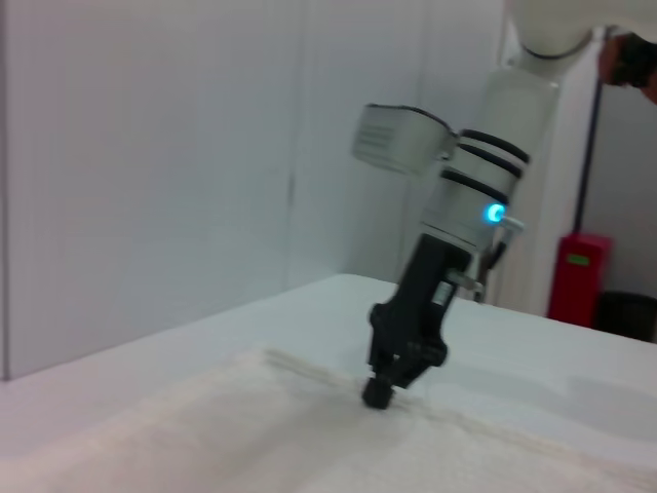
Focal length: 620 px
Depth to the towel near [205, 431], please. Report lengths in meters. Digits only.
0.455
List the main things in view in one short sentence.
In view are a white and black robot arm, a pale cloth, a white table, light wall panels and a red object in the background.
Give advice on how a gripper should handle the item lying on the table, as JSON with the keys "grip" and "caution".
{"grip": "pinch a raised edge or fold gently", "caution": "lift slowly so the fabric does not slip or bunch up"}
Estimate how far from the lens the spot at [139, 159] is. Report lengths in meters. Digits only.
0.589
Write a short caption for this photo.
Robot arm touching white cloth
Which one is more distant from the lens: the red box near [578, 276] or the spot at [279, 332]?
red box near [578, 276]
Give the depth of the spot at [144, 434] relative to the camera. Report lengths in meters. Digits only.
0.443
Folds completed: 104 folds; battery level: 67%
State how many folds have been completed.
104 folds have been completed.
